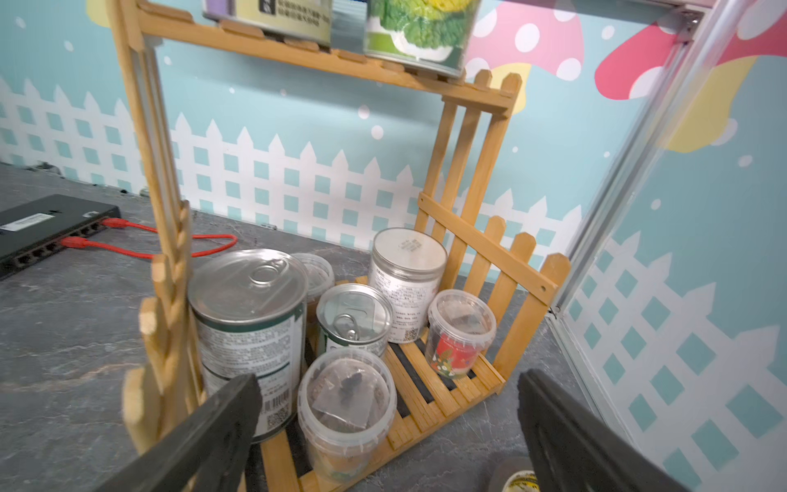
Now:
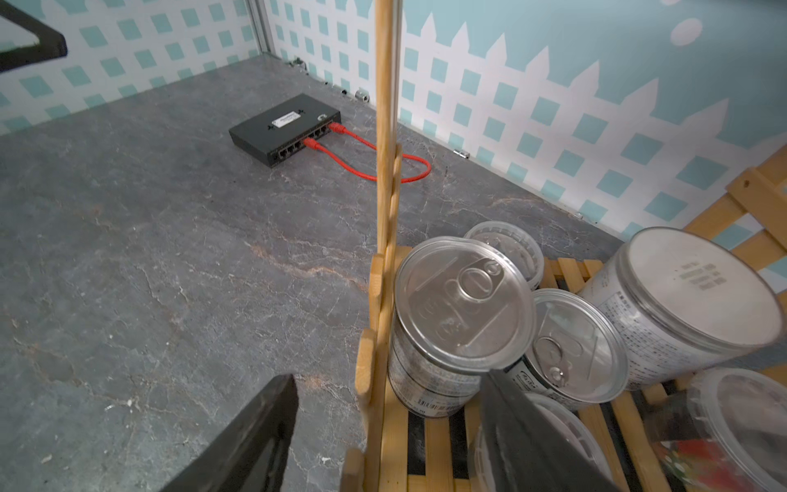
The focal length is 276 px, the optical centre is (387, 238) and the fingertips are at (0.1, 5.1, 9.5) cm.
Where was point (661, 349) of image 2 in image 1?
[406, 293]
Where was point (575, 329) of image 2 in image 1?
[360, 305]
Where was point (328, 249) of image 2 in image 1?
[115, 344]
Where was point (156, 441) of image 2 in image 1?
out of view
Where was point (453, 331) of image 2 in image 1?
[249, 306]
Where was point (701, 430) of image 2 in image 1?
[438, 331]
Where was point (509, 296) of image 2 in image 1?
[291, 273]
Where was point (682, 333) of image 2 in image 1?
[409, 276]
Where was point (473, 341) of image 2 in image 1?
[266, 306]
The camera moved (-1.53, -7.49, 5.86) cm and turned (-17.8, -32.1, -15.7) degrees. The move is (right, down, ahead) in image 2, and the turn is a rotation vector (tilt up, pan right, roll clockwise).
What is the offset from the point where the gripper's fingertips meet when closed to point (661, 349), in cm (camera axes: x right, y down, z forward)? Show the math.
Same point in image 1: (406, 293)
Lens distortion: small
Corrected for the turn = (406, 293) rotated by (17.8, 32.1, 15.7) degrees = (577, 236)
Shift in y = 236 − 349 = -113 px
Pixels from centre = 236 − 238 = -2 px
Depth = (focal length × move down − pixels from centre × move ahead) / shift = (276 × (-7.49) − (-2) × 5.86) / (-113) = (-2067.24 − (-11.72)) / (-113) = -2055.52 / (-113) = 18.2 cm
Right of the camera ≈ 18.2 cm
Down from the camera ≈ 6.8 cm
From the fingertips = (right, down, depth) − fingertips = (18.2, 6.8, 18.2) − (0.1, 5.1, 9.5) = (18.1, 1.7, 8.7) cm
Would the fingertips close on that exact spot? no
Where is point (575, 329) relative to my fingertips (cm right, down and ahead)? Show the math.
Same point in image 1: (360, 305)
Lens distortion: small
Corrected for the turn = (360, 305) rotated by (17.8, 32.1, 15.7) degrees = (516, 231)
Shift in y = 231 − 329 = -98 px
Pixels from centre = 231 − 238 = -7 px
Depth = (focal length × move down − pixels from centre × move ahead) / shift = (276 × (-7.49) − (-7) × 5.86) / (-98) = (-2067.24 − (-41.02)) / (-98) = -2026.22 / (-98) = 20.7 cm
Right of the camera ≈ 14.1 cm
Down from the camera ≈ 6.4 cm
From the fingertips = (right, down, depth) − fingertips = (14.1, 6.4, 20.7) − (0.1, 5.1, 9.5) = (14.0, 1.3, 11.2) cm
Would the fingertips close on that exact spot? no
